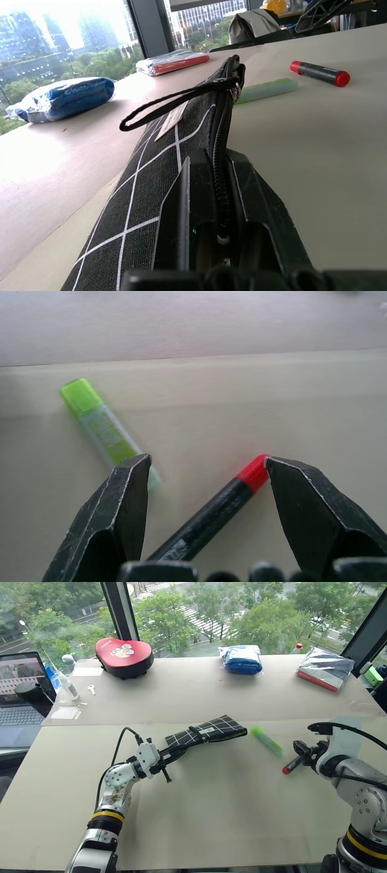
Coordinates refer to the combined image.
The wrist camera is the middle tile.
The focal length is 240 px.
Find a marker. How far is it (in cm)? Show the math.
Location: (213, 514)
Opposite edges: (205, 504), (224, 524)
Size in the image = √((224 − 205)² + (524 − 504)²) = 28 px
True size ≈ 1.7 cm
Distance = focal length × true size ÷ size in the image = 240 × 1.7 ÷ 28 = 14.6 cm
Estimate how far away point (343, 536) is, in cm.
5.9
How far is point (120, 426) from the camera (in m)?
0.172
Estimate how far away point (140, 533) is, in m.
0.075
